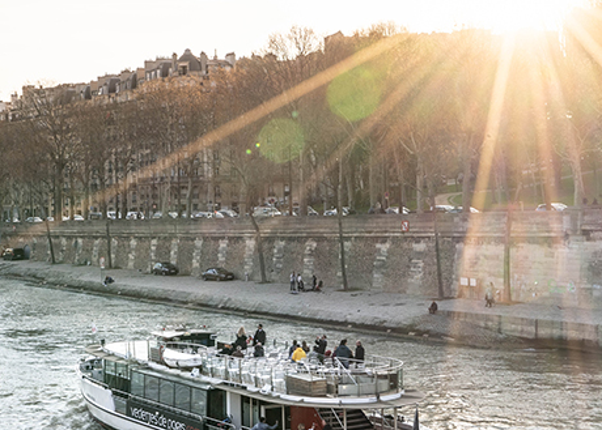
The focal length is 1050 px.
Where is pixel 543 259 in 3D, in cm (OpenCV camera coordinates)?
(1203, 220, 5433)

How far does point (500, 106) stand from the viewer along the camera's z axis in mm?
66134

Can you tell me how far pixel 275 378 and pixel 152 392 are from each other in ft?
15.7

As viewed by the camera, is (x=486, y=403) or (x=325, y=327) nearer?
(x=486, y=403)

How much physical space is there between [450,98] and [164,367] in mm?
37009

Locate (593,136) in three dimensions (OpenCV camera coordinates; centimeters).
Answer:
(2118, -578, 7947)

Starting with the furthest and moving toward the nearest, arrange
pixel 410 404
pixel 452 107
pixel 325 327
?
pixel 452 107 → pixel 325 327 → pixel 410 404

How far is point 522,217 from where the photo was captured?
55.4 m

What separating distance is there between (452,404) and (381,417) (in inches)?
302

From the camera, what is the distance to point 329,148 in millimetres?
72768

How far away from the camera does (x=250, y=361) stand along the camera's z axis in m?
28.5

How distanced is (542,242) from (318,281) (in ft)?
49.8

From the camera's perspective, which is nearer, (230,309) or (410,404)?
(410,404)

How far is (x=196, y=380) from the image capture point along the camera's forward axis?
28.3m

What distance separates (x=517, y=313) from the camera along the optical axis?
49.0m

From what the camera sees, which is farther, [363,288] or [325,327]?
[363,288]

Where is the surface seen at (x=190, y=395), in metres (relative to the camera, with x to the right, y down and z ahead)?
(-3.02, 4.92, 28.52)

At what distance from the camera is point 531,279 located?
54808mm

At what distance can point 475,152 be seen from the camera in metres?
74.8

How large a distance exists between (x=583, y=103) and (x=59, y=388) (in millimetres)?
41976

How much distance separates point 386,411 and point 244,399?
12.1 ft

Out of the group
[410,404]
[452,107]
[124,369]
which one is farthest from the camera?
[452,107]

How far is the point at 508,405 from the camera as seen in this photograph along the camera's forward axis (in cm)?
3380
